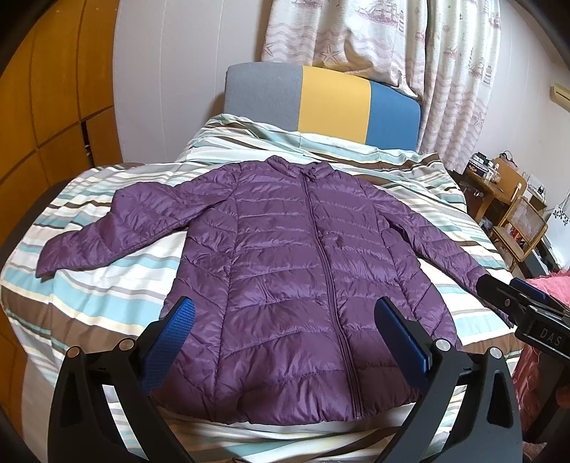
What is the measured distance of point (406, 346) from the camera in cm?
7.2

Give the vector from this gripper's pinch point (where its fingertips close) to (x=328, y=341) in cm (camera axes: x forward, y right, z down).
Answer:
(10.3, 5.0, 8.6)

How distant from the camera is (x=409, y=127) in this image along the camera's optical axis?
1.035 metres

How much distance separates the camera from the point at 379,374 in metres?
0.202

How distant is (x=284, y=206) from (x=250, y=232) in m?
0.113

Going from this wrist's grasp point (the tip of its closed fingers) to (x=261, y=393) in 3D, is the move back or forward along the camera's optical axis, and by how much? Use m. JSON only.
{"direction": "forward", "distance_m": 0.052}

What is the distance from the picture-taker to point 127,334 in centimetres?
21.9

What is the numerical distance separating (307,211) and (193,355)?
350 mm

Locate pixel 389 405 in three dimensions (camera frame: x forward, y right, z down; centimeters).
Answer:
(17.2, 11.5, 18.6)

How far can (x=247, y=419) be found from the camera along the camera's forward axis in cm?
16.9

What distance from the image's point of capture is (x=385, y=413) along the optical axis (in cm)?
18.0

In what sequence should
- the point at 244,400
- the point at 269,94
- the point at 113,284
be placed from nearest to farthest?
the point at 244,400 < the point at 113,284 < the point at 269,94

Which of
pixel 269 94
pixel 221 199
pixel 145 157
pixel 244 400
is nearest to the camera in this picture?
pixel 244 400

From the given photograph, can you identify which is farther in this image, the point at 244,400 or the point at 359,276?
the point at 359,276

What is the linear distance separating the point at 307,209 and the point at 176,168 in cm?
38.6

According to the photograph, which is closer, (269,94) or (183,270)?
(183,270)

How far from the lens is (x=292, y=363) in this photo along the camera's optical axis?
0.207 meters

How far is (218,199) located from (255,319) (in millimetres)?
258

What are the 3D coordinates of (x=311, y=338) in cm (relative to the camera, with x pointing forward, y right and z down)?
(23.5, 3.0, 11.6)

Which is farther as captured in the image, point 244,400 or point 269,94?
point 269,94

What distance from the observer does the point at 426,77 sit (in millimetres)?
849

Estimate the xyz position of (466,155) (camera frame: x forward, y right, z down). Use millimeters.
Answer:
(1178, 1392, -639)

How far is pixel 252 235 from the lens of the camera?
364mm

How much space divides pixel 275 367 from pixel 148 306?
0.632 feet

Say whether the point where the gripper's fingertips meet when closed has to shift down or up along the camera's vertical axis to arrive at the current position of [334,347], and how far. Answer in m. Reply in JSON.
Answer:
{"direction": "down", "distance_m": 0.090}

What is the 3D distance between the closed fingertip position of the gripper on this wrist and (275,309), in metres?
0.147

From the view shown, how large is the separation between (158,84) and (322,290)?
1.560 metres
